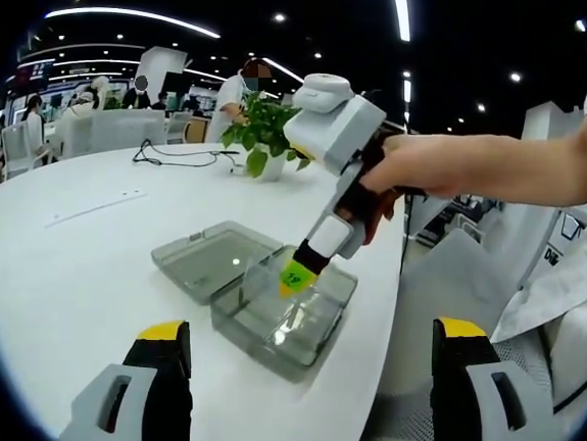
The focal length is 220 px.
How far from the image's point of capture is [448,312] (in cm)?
21.3

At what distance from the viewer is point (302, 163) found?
28.77 inches

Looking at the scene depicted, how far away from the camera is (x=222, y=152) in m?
1.011

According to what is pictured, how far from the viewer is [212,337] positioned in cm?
19.1

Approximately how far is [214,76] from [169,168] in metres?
5.397

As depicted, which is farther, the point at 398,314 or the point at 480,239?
the point at 480,239

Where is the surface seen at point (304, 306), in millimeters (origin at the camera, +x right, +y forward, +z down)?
(14, 267, 114)

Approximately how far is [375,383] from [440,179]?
8.52 inches

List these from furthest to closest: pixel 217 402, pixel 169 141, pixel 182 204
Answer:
pixel 169 141 > pixel 182 204 > pixel 217 402

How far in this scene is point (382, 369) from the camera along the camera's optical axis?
192 millimetres

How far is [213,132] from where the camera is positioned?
1.566m

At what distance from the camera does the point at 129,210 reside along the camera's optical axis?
13.67 inches

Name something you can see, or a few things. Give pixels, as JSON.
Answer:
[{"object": "thin clear divider", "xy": [261, 289]}]

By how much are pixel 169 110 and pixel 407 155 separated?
4.061 m

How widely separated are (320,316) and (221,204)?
1.136 feet

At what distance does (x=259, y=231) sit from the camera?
16.59 inches

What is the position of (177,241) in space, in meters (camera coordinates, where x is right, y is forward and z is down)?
(-0.164, 0.270, 0.028)
